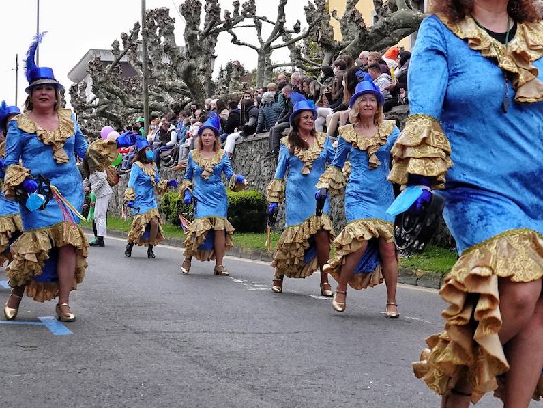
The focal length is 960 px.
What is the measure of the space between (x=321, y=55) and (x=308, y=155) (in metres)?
38.5

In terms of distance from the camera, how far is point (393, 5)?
926 inches

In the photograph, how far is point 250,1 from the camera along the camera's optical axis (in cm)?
4018

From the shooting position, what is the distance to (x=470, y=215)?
384cm

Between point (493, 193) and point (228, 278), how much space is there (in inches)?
340

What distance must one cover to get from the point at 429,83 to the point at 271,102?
18905 mm

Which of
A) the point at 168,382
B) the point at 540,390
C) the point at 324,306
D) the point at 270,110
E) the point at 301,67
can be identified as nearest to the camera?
the point at 540,390

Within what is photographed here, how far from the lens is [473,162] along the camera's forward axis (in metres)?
3.93

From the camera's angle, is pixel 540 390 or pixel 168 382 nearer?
pixel 540 390

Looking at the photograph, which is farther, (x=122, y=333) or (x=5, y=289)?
(x=5, y=289)

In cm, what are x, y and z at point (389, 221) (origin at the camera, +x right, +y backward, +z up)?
(107, -865, -16)

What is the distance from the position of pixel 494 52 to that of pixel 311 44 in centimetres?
4703

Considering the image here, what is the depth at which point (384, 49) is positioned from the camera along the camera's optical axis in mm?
32270

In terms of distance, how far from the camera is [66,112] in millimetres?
8298

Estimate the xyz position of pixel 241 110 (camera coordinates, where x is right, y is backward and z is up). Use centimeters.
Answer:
(-80, -2592, 253)

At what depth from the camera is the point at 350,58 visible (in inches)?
687

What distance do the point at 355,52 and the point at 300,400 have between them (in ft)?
64.8

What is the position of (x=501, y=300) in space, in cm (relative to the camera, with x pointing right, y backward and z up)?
(88, -365, -37)

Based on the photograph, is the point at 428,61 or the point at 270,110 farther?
the point at 270,110

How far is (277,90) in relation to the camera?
22.6m

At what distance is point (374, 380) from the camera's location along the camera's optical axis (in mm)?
5520

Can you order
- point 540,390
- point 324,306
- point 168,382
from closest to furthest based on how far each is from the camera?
point 540,390, point 168,382, point 324,306

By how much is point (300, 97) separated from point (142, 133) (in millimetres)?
22097
